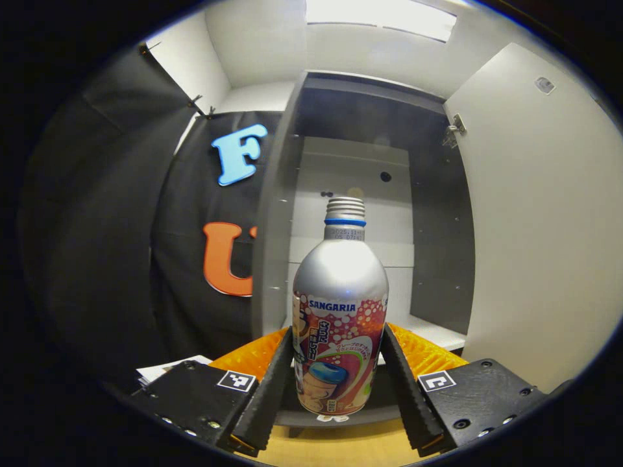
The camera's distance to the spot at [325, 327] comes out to 99 millimetres.
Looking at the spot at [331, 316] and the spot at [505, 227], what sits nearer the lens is the spot at [331, 316].
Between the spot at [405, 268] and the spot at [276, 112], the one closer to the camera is the spot at [405, 268].
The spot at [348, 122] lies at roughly 459 millimetres from the camera.
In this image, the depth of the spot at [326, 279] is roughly 104 millimetres.
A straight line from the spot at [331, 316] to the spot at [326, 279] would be 22 millimetres long.
